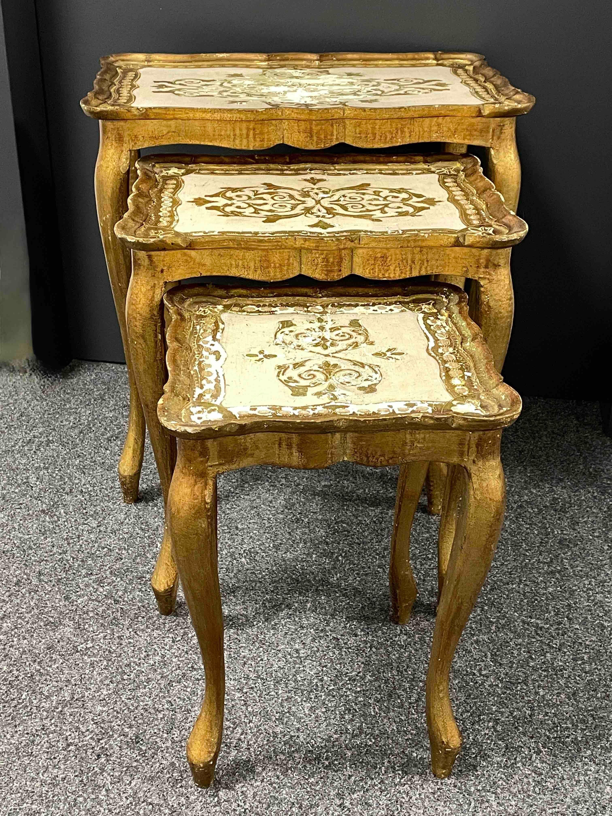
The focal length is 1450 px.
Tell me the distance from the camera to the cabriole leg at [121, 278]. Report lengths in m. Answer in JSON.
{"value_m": 1.81}
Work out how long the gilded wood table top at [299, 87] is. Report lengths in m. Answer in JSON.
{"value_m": 0.53}
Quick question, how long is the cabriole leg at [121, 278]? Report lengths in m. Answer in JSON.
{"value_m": 0.47}
